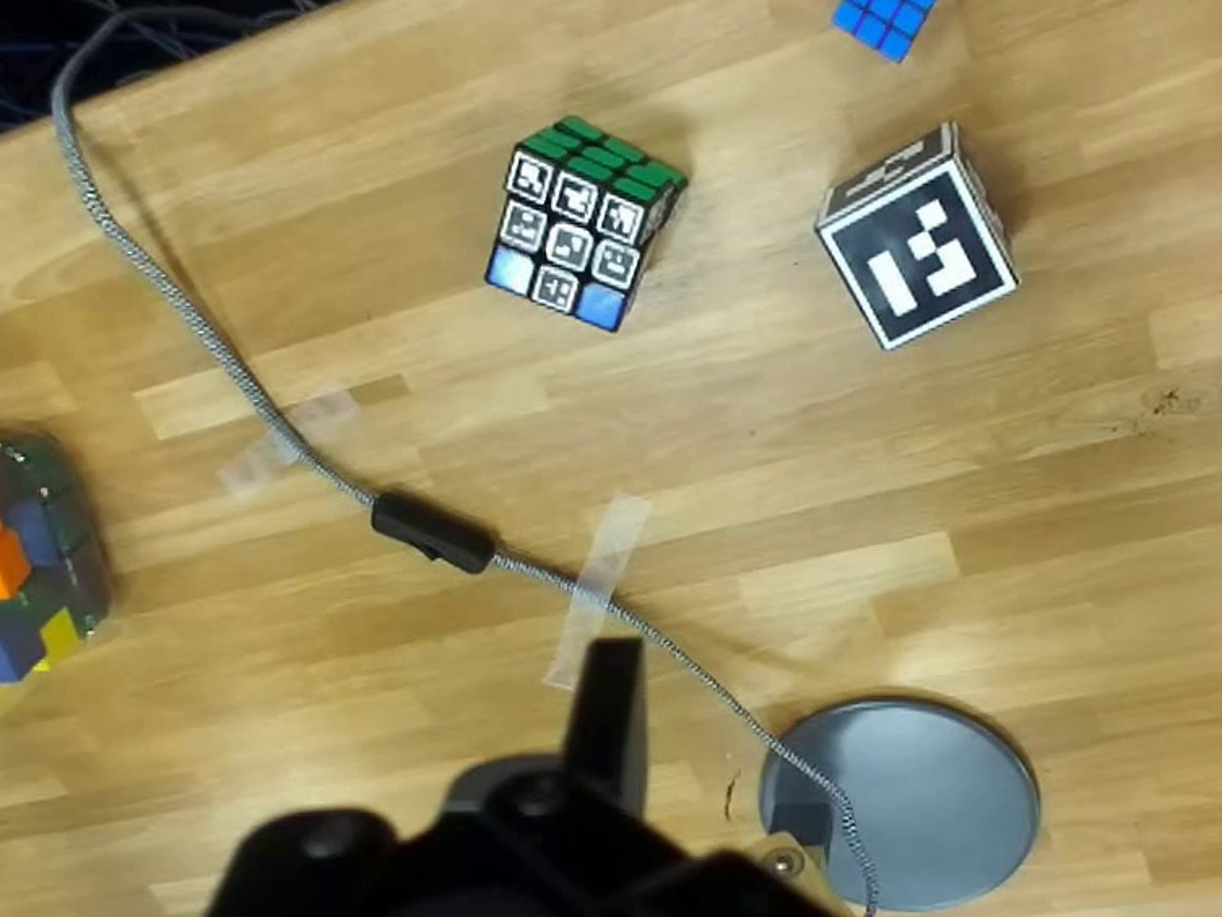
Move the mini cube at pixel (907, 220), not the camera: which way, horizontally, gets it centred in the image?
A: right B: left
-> B
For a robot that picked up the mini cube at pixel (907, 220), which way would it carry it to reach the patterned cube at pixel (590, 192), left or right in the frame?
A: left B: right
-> A
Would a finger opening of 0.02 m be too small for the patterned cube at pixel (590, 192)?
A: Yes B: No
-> A
